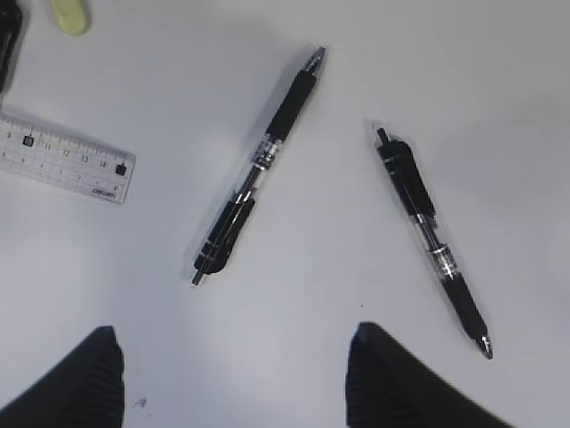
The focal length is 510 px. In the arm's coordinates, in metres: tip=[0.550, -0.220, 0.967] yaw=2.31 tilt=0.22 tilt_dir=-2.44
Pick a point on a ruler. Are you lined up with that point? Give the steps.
Ruler: at (27, 147)
Going straight down, the gripper lands at: (223, 216)
Offset right in the picture ≈ -0.106 m
Offset up in the picture ≈ 0.037 m
Picture right, in the arm's axes = (cos(yaw), sin(yaw)) = (cos(2.31), sin(2.31)) = (-0.674, 0.739)
Picture up, in the arm's axes = (-sin(yaw), cos(yaw)) = (-0.739, -0.674)
Move = offset right × picture right + offset up × picture up = -0.106 × (-0.674, 0.739) + 0.037 × (-0.739, -0.674) = (0.044, -0.103) m
New position = tip + move = (0.550, -0.220) + (0.044, -0.103) = (0.594, -0.323) m
Length of the move = √(0.044² + (-0.103)²) = 0.112 m
Lined up (within 0.02 m)? 0.112 ≥ 0.02, so no
